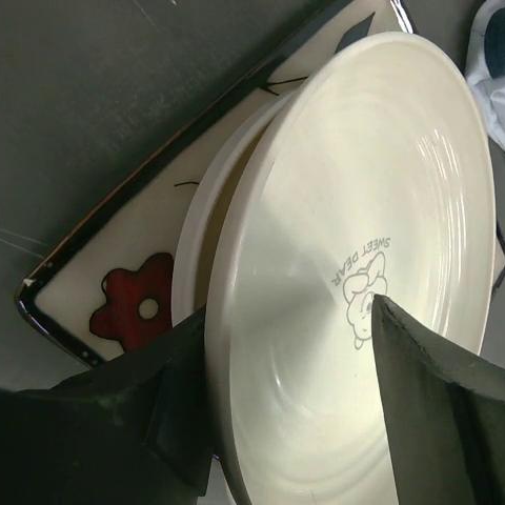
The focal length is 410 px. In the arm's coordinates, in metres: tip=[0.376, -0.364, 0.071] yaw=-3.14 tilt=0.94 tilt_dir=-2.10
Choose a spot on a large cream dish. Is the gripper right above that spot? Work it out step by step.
Large cream dish: pixel (376, 189)
Where the gripper would land: (290, 302)
Gap right in the image: about 0.050 m
Gap up in the image: about 0.043 m
Image right, in the arm's axes = (cos(yaw), sin(yaw)) = (cos(-3.14), sin(-3.14)) = (-1.000, -0.002)
Image up, in the arm's axes = (-sin(yaw), cos(yaw)) = (0.002, -1.000)
Move = gap right * image right + gap up * image up = 0.050 * (-1.000, -0.002) + 0.043 * (0.002, -1.000) = (-0.050, -0.043) m
New position = tip + move = (0.376, -0.364) + (-0.050, -0.043) = (0.326, -0.407) m
Distance to move = sqrt((-0.050)^2 + (-0.043)^2) = 0.066 m
Lined up (within 0.02 m)? 0.066 >= 0.02, so no
